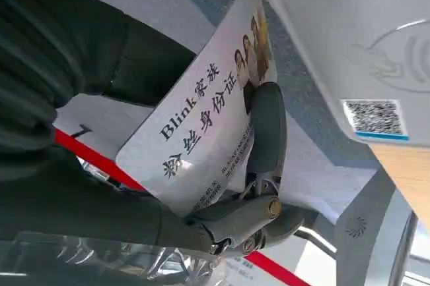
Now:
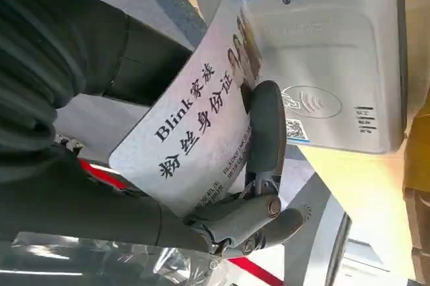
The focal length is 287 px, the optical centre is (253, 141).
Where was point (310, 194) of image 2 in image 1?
[365, 206]
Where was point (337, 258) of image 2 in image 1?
[397, 277]
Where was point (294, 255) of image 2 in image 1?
[348, 273]
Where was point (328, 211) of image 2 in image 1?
[386, 225]
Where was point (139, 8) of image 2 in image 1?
[183, 16]
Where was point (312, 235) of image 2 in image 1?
[369, 251]
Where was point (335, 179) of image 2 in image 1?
[425, 195]
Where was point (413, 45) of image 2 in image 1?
out of view
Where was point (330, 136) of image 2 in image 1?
out of view
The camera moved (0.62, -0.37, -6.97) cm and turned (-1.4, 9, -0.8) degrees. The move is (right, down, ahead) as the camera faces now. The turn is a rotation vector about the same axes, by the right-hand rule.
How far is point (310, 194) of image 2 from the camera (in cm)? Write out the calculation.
In image 1: (365, 206)
Lens distortion: small
Corrected for the turn = (365, 206) rotated by (1.4, -9, 0.8) degrees = (314, 197)
Disparity in x = 314 - 310 = 4 px, too small to triangulate
Estimated depth ≈ 135.8 cm
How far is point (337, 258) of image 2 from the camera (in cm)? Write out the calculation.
In image 1: (397, 277)
Lens distortion: small
Corrected for the turn = (397, 277) rotated by (1.4, -9, 0.8) degrees = (341, 262)
Disparity in x = 341 - 337 = 4 px, too small to triangulate
Estimated depth ≈ 155.6 cm
